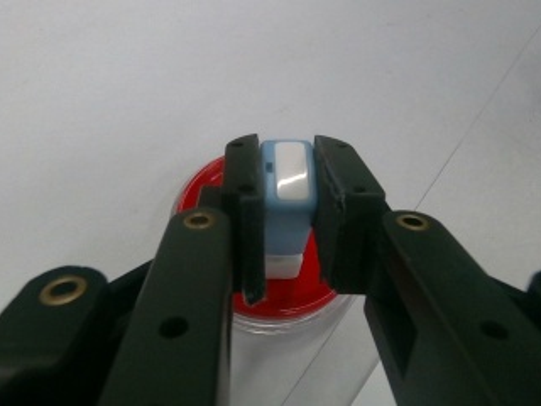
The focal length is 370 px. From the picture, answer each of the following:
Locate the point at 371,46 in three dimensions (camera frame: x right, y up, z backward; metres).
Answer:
(0.067, 0.104, -0.246)

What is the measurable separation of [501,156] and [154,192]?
0.619 ft

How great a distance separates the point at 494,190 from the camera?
0.194 meters

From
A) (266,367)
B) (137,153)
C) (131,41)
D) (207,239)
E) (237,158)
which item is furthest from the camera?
(131,41)

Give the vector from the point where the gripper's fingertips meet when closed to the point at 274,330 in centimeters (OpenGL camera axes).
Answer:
(0.0, -5.2, -3.0)

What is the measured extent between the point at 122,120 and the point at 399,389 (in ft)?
0.540

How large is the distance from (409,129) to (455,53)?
95mm

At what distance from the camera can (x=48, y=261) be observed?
138mm

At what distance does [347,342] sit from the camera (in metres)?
0.140

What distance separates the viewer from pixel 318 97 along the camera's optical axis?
211 mm

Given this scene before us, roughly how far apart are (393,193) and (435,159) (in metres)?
0.038

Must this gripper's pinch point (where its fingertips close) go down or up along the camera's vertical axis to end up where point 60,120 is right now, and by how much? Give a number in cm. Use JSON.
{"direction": "up", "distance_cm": 3.5}

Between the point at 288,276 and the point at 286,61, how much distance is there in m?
0.143

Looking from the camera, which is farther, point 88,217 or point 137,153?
point 137,153

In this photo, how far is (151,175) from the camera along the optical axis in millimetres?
165

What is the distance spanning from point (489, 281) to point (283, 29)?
0.220 metres

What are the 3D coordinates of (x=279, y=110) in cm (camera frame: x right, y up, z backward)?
(0.5, 5.0, -20.0)

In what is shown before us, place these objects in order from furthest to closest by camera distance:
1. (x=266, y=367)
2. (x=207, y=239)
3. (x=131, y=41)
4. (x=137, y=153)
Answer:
(x=131, y=41) → (x=137, y=153) → (x=266, y=367) → (x=207, y=239)

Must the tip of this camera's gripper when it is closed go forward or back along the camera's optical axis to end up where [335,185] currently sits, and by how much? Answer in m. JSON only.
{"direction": "back", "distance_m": 0.019}

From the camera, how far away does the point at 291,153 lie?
10.9 cm

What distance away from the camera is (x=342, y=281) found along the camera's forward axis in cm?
9.2

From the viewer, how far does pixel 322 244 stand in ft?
0.322

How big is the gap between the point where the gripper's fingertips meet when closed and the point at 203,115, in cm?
9.8

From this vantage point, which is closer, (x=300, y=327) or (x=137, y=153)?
(x=300, y=327)

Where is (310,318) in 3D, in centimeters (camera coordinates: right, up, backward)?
(1.5, -4.3, -13.6)

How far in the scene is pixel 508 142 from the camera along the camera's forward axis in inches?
8.51

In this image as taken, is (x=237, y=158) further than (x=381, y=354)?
Yes
